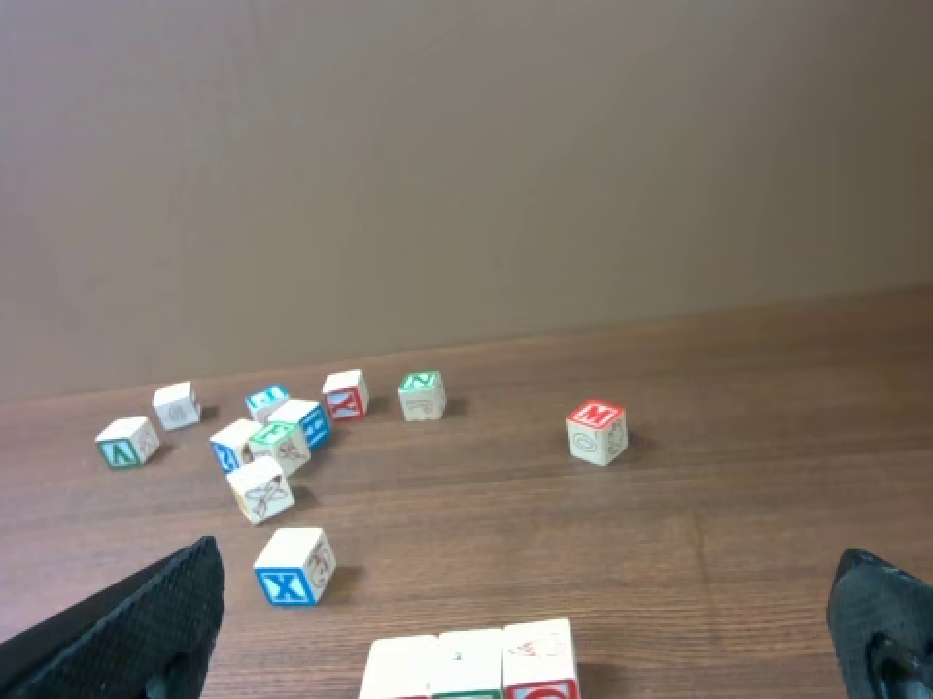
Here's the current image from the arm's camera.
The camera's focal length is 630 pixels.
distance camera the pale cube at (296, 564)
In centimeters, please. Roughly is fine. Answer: 34 cm
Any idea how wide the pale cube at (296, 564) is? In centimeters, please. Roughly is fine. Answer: 4 cm
